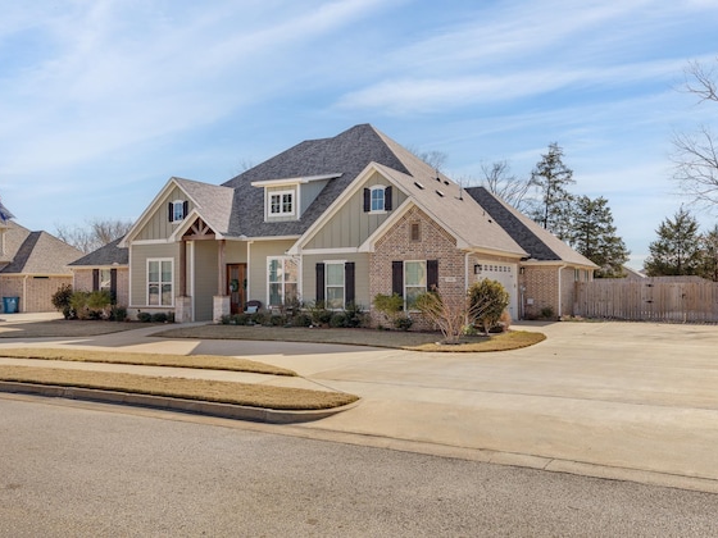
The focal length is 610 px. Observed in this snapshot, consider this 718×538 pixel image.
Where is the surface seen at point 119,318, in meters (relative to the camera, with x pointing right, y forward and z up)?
(-10.63, 27.33, -2.19)

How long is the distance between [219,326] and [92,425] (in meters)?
15.1

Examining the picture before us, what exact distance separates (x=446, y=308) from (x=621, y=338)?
5823 mm

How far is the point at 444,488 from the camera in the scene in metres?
5.59

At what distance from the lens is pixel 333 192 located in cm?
2617

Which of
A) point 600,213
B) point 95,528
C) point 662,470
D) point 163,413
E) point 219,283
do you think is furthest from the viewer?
point 600,213

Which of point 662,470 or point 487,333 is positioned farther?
point 487,333

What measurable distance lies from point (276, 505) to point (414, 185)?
62.0 ft

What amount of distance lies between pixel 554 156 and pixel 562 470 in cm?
5045

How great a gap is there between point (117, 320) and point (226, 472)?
2306 cm

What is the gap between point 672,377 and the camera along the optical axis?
11421 mm

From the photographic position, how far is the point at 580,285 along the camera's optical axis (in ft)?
95.9

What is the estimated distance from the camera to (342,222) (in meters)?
22.9

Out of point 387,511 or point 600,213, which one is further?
point 600,213

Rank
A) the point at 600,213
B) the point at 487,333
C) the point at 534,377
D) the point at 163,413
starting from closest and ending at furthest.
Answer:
the point at 163,413
the point at 534,377
the point at 487,333
the point at 600,213

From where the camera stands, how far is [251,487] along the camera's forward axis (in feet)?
18.7

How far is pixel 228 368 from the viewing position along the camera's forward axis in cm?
1271

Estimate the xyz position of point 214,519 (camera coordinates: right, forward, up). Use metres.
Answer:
(-1.16, 4.92, -2.02)

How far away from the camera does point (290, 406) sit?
28.6 ft

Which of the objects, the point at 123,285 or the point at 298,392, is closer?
the point at 298,392

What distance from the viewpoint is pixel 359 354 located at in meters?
15.5

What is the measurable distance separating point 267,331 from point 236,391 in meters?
11.3

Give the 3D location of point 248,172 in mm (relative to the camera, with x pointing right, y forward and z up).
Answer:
(-5612, 30930, 4908)
